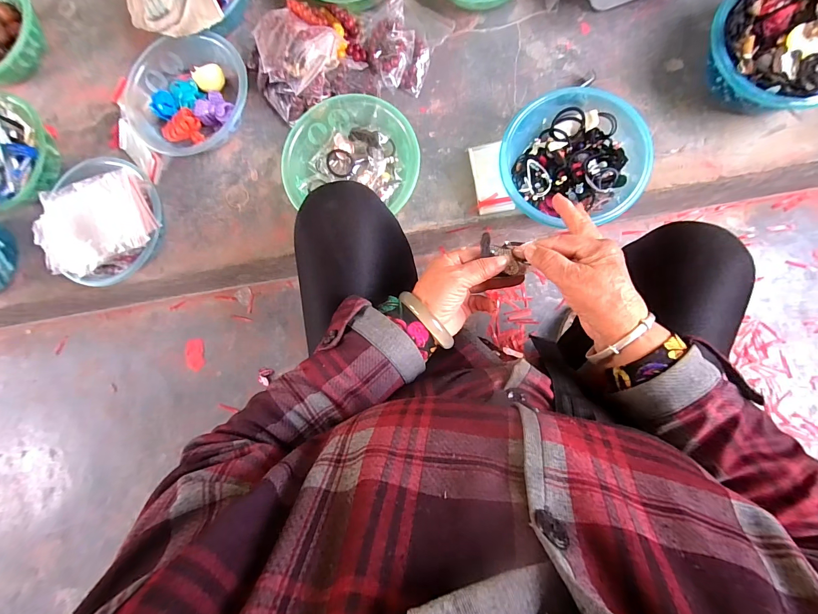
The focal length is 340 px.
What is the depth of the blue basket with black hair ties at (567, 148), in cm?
58.3
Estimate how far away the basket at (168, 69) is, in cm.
67.3
